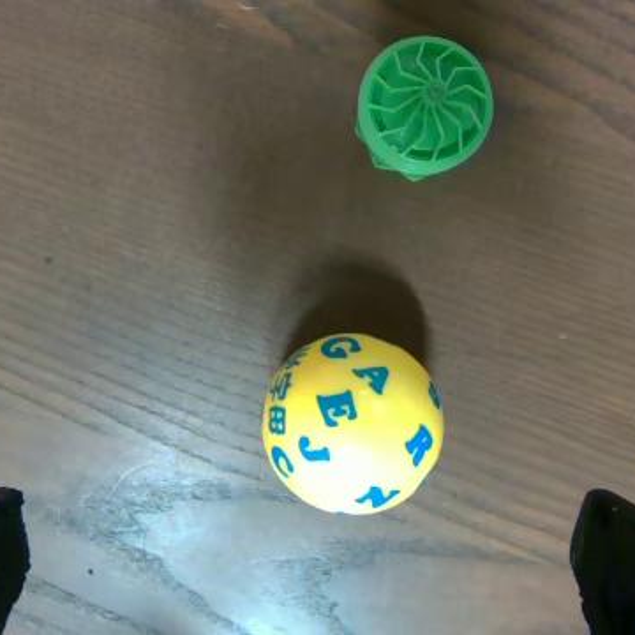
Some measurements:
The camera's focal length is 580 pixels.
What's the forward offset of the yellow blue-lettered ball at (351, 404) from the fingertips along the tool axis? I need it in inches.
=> 3.3 inches
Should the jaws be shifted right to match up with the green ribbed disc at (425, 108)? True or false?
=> True
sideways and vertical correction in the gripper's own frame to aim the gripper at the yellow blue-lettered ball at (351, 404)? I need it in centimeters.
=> 2.0 centimeters to the right, 3.4 centimeters down
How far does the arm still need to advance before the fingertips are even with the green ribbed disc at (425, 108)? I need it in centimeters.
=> 15.9 centimeters
